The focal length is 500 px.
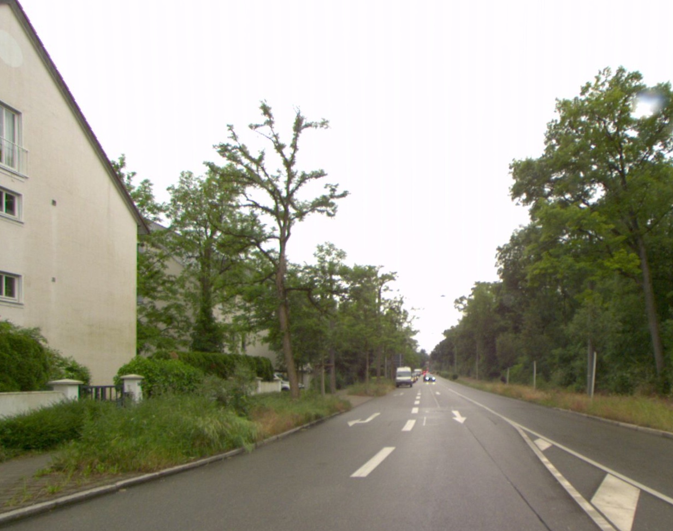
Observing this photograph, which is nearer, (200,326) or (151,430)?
(151,430)

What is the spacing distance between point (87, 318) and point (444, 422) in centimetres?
1416

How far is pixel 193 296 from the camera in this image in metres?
29.9

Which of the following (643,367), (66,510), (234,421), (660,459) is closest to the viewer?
(66,510)

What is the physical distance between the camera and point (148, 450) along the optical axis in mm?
8283

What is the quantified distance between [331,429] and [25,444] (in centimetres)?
737

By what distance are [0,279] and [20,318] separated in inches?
102

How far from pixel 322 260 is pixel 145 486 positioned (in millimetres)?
11904

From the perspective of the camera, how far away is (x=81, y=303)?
20930 millimetres

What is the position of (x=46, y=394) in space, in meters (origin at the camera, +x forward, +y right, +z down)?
(13.31, -6.83, 3.26)

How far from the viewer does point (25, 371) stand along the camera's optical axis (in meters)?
12.2

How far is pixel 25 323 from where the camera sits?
18618 millimetres

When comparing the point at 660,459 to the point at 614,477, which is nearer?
the point at 614,477

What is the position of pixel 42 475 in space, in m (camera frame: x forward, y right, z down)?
(8.70, -4.69, 3.49)

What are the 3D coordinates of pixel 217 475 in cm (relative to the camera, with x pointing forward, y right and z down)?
(885, -206, 373)

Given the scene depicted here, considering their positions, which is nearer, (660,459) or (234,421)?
(660,459)

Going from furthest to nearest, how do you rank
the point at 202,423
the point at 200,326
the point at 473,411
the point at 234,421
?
the point at 200,326, the point at 473,411, the point at 234,421, the point at 202,423

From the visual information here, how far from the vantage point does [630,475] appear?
682cm

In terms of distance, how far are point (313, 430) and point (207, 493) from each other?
8103 millimetres

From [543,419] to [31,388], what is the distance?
14506 mm

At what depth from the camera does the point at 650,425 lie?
11550 mm

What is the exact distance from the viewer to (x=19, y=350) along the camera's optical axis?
485 inches

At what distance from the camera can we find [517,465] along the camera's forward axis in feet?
25.4
